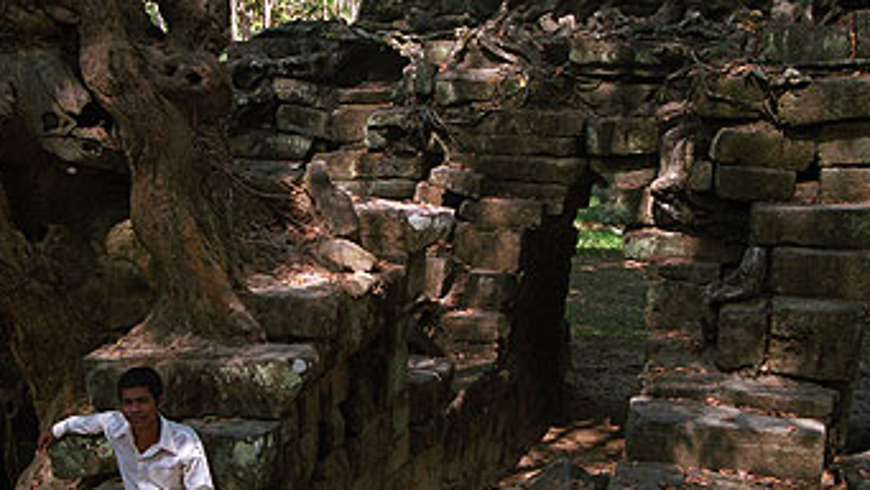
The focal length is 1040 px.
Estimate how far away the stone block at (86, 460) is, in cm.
457.0
